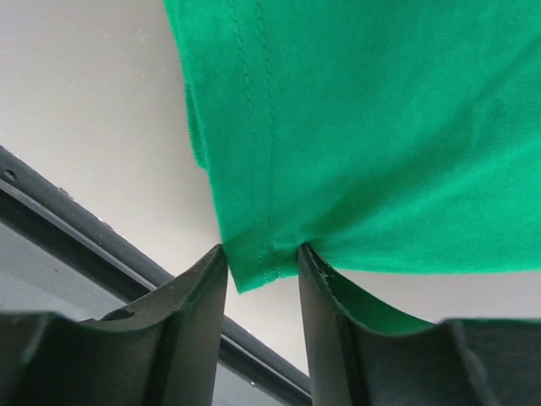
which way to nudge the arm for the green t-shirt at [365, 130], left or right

right

